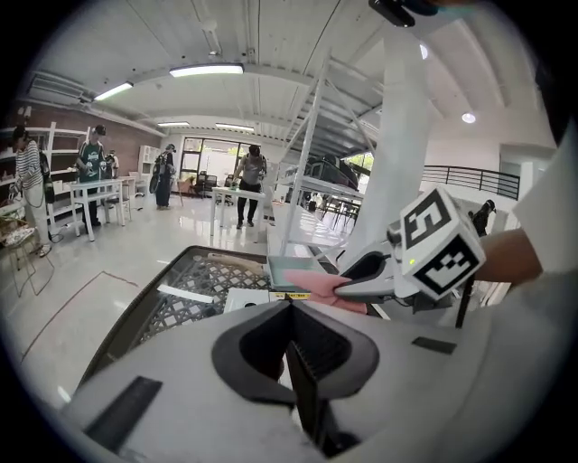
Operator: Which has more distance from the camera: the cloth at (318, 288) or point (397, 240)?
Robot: cloth at (318, 288)
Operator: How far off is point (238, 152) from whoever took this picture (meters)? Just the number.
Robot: 4.302
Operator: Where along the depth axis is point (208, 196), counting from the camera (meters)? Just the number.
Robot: 4.481
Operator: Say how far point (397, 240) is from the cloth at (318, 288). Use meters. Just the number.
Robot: 0.134
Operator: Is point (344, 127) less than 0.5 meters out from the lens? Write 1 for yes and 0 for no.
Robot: 0
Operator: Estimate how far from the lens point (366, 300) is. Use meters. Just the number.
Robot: 0.157
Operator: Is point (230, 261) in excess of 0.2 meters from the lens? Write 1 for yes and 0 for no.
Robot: 1
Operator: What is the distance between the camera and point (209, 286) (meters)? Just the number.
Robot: 0.339
